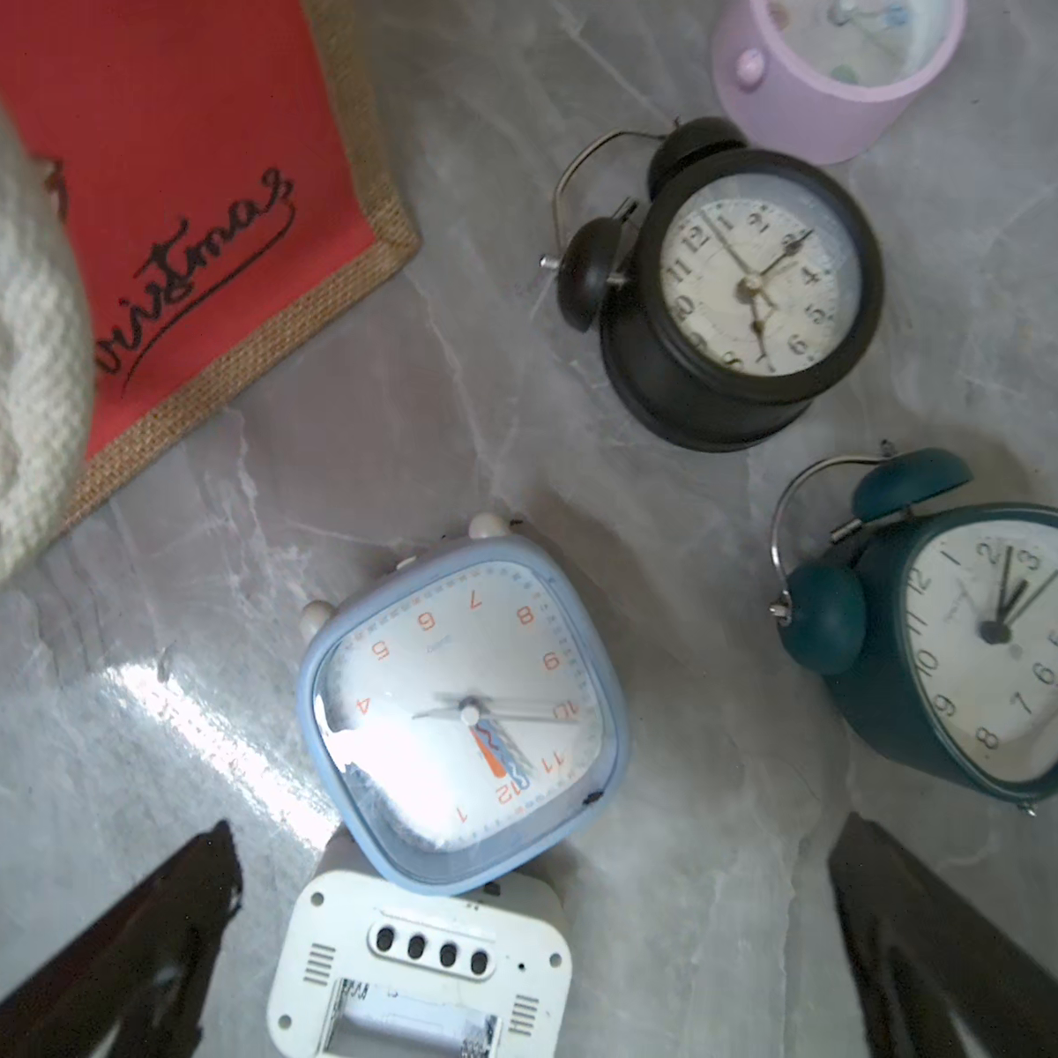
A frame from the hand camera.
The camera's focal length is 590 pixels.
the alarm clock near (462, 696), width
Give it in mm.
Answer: I'd say 92mm.
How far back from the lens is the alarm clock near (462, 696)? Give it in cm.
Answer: Roughly 19cm from the viewpoint.
